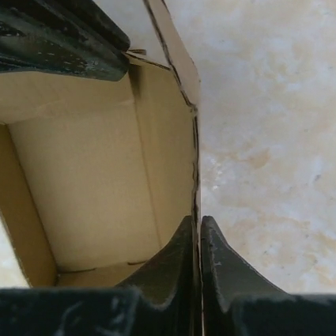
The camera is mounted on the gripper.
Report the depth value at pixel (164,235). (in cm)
28.6 centimetres.

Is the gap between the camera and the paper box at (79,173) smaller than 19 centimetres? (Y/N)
N.

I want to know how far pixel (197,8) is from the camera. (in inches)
10.1 inches.

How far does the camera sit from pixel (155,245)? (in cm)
29.1 centimetres.

